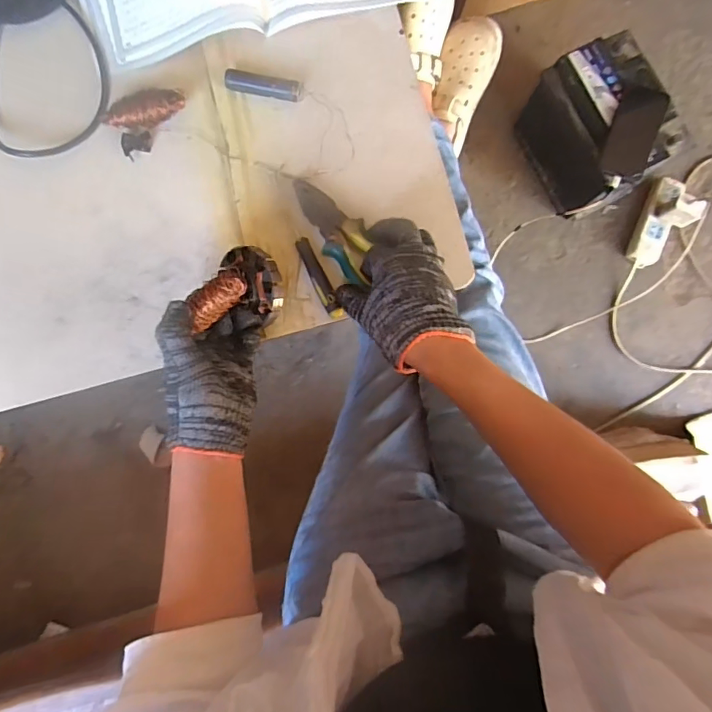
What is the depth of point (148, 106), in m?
0.472
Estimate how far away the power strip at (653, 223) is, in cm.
93.0
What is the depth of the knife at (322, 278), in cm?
47.9
